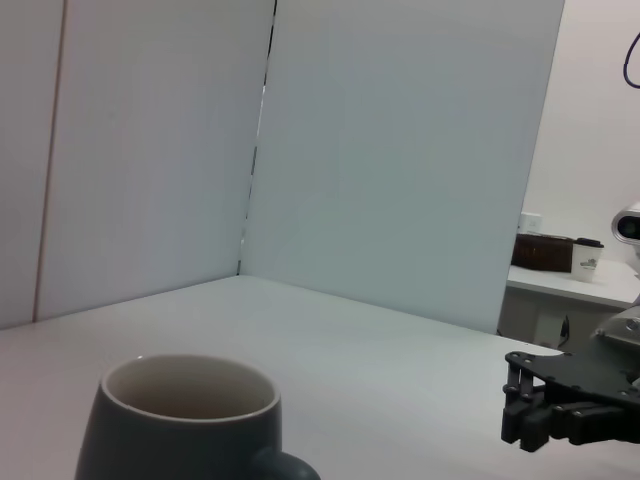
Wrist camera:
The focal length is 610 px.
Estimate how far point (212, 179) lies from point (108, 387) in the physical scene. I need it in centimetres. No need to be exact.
61
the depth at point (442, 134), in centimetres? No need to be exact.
89
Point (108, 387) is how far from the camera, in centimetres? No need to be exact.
27
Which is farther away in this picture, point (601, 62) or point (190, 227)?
point (601, 62)
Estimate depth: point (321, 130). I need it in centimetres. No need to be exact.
94
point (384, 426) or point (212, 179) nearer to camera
point (384, 426)
